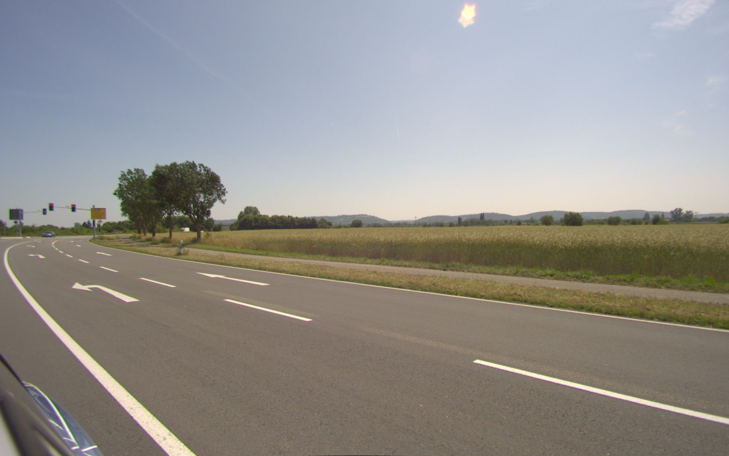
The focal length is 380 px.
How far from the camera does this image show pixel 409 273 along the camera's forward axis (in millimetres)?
14454

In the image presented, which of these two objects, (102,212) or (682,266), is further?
(102,212)

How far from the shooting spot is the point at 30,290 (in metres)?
10.0

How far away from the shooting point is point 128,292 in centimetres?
961

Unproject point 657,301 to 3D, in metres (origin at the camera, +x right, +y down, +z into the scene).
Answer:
(6.29, 1.53, 7.99)

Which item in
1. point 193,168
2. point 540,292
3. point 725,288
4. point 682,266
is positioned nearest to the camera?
point 540,292

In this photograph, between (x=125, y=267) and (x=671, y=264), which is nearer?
(x=671, y=264)

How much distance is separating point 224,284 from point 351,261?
9393 millimetres

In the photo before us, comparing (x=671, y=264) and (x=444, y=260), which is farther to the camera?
(x=444, y=260)

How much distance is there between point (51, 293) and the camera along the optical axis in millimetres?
9558

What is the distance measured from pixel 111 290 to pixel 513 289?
1059 cm

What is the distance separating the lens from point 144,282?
1161cm

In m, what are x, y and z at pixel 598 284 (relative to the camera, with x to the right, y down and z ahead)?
(7.19, 1.70, 11.37)

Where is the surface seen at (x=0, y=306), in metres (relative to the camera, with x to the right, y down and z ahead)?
(-7.36, 1.59, 7.79)

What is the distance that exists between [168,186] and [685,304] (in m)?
45.1

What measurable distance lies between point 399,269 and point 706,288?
10.0 meters

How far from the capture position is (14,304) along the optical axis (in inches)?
310

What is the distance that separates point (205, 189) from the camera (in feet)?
140

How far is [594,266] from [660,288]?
298 centimetres

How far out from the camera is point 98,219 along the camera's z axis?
6959 cm

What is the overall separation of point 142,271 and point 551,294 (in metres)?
14.7

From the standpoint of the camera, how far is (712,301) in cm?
836

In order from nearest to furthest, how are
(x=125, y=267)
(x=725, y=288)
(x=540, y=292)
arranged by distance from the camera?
(x=540, y=292), (x=725, y=288), (x=125, y=267)
